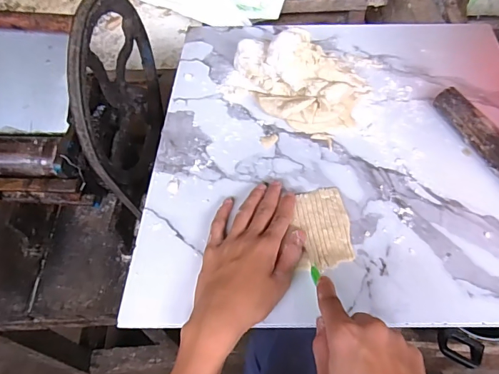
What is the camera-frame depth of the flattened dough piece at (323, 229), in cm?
44.0
